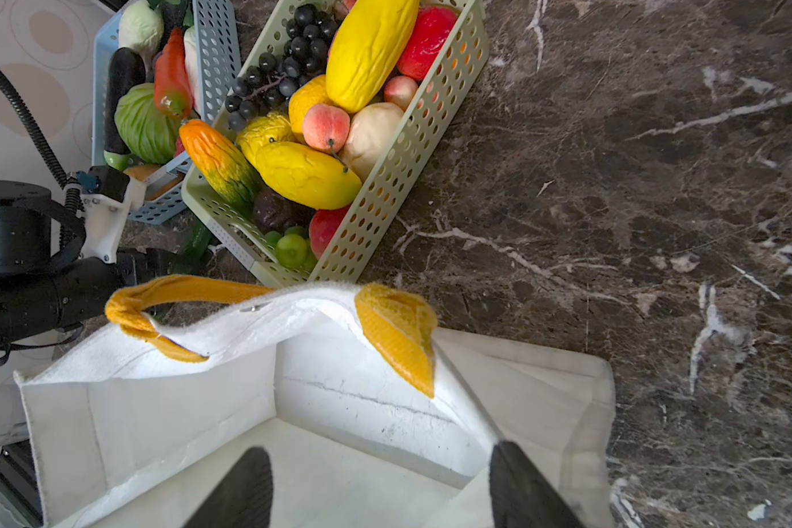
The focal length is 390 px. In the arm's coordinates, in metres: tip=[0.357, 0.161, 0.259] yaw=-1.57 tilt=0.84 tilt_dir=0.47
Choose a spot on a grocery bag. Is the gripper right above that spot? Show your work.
Grocery bag: at (322, 371)
Where the gripper would land: (518, 387)
Gap right in the image ≈ -0.180 m
Gap up in the image ≈ 0.009 m
Image right, in the arm's axes = (cos(yaw), sin(yaw)) = (cos(-1.57), sin(-1.57)) = (0.001, -1.000)
Image up, in the arm's axes = (-sin(yaw), cos(yaw)) = (1.000, 0.001)
Move = gap right × image right + gap up × image up = -0.180 × (0.001, -1.000) + 0.009 × (1.000, 0.001) = (0.009, 0.180) m
New position = tip + move = (0.357, 0.161) + (0.009, 0.180) = (0.366, 0.341) m
Distance to move = √(0.009² + 0.180²) = 0.180 m
Lined up (within 0.02 m)? 0.180 ≥ 0.02, so no
